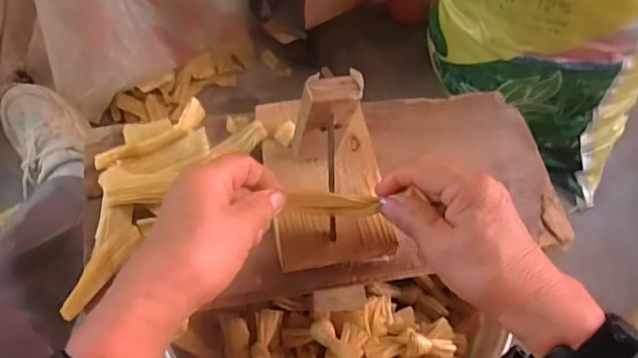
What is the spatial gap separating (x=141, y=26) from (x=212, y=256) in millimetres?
589

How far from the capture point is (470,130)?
1.580 feet

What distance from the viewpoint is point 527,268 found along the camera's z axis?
0.305 m

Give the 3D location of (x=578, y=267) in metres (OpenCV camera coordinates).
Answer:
(0.400, 0.137, 0.801)

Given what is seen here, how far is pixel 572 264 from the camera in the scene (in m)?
0.806

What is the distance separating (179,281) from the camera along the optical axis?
28.5 centimetres

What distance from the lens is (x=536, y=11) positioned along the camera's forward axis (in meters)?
0.626

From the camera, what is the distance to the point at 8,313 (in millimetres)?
392

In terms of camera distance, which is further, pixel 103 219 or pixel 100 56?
pixel 100 56

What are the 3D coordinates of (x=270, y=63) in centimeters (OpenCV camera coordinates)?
(-8.5, -19.9, 91.0)

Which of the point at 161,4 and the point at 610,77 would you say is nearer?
the point at 610,77

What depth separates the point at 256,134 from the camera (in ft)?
1.421

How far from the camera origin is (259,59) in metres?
0.914

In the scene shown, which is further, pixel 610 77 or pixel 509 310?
pixel 610 77

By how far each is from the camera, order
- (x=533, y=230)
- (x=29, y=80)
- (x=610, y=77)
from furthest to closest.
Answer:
(x=29, y=80) → (x=610, y=77) → (x=533, y=230)

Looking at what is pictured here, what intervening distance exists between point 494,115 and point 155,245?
342mm

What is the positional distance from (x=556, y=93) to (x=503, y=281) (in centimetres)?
50.7

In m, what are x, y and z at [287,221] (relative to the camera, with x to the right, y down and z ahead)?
(-0.024, 0.032, 0.399)

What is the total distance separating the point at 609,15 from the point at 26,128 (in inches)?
29.23

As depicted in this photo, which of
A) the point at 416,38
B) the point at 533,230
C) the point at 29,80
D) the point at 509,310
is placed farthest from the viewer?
the point at 416,38

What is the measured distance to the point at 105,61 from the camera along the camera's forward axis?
75.6 cm

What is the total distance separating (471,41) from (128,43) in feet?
1.592

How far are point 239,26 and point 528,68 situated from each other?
0.470 metres
